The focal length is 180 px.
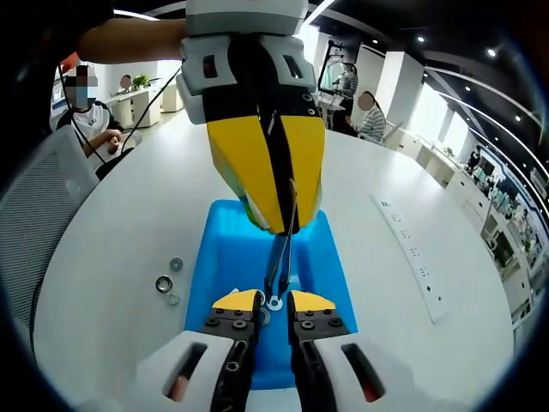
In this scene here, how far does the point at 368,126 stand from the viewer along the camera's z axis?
1653mm

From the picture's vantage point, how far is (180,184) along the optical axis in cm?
27.1

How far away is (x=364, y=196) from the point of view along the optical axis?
34.2 cm

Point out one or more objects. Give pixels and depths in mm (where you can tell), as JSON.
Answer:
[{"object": "blue container", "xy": [322, 257], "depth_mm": 177}, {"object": "tweezers", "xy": [280, 257]}]

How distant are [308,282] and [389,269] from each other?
0.133 meters

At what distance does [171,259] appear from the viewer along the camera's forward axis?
174mm

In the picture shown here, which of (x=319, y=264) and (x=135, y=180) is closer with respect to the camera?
(x=319, y=264)

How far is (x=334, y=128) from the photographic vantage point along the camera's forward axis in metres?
2.109

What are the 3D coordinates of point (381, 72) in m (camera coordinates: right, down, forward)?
(2.428, -3.159, 2.716)

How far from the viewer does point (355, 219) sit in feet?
0.929

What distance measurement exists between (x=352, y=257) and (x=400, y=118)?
438.3 cm

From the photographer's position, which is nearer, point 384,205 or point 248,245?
point 248,245

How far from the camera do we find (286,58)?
0.267ft

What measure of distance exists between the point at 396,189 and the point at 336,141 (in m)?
0.288

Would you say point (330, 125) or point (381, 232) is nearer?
point (381, 232)

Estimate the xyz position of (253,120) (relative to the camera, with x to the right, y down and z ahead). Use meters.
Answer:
(-0.009, -0.035, 0.065)

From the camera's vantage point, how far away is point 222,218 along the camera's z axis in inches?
7.37

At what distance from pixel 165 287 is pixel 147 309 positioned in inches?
1.24
